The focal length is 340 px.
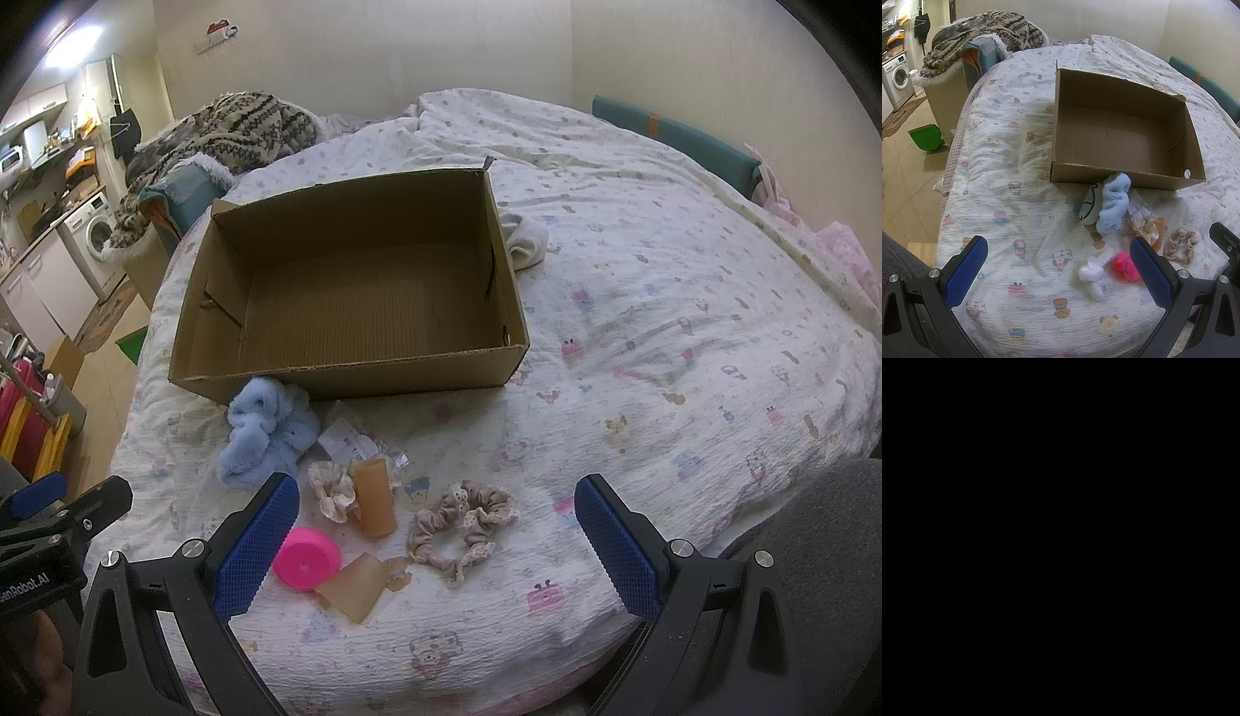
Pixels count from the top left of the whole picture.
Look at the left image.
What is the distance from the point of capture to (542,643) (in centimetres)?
15.0

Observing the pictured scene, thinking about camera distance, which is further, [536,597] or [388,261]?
[388,261]

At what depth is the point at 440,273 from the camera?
350mm

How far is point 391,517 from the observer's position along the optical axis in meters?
0.218

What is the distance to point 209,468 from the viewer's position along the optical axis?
0.251 m

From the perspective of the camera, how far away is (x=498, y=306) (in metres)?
0.290

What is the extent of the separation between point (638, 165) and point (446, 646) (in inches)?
42.09

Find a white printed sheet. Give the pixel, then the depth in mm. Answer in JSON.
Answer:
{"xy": [661, 342], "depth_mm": 304}

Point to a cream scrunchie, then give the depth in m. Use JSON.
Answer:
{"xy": [426, 537], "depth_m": 0.204}

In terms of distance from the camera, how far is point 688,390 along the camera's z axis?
255mm

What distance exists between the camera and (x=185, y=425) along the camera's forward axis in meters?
0.270

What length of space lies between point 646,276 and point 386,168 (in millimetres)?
724

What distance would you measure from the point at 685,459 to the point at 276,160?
1.114 metres

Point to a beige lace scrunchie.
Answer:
(463, 521)

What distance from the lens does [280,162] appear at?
2.307ft

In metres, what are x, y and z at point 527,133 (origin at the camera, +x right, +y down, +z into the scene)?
(0.311, -0.869, 0.921)

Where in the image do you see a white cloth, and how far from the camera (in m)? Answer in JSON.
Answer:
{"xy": [524, 239], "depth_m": 0.358}

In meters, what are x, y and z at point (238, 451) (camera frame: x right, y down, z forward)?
(-0.133, 0.046, 0.194)

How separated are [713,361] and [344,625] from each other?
40.2cm

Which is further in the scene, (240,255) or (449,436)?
(240,255)

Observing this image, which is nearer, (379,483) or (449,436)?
(379,483)
